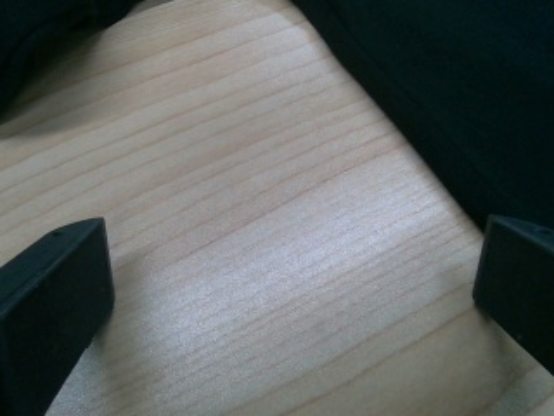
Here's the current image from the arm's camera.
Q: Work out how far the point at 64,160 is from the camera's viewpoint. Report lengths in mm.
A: Roughly 113mm.
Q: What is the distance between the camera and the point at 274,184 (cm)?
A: About 11.2cm from the camera.
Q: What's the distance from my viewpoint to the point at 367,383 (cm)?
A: Looks like 9.0cm.
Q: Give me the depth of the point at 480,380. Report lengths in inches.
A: About 3.6in.
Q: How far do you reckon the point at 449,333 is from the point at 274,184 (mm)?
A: The distance is about 60mm.
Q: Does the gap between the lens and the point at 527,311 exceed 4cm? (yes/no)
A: Yes
